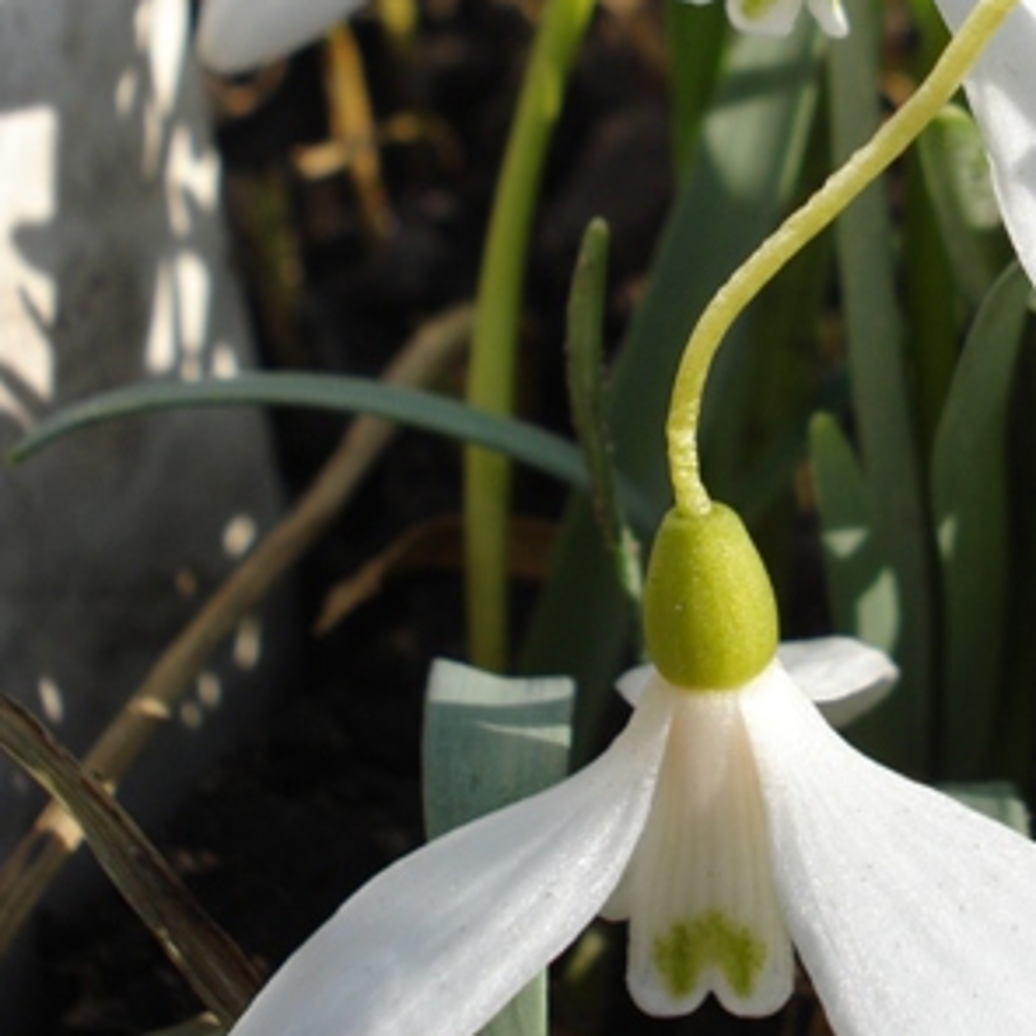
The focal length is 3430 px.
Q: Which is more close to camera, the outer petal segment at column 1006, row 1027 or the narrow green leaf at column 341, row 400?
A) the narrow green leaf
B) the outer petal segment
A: B)
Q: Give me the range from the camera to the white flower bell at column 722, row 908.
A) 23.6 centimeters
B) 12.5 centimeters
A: B)
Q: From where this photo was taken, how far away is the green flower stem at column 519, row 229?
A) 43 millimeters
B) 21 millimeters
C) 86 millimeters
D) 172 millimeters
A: D)
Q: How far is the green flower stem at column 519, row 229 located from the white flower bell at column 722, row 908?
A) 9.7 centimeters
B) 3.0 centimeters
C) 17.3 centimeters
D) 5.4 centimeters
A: D)
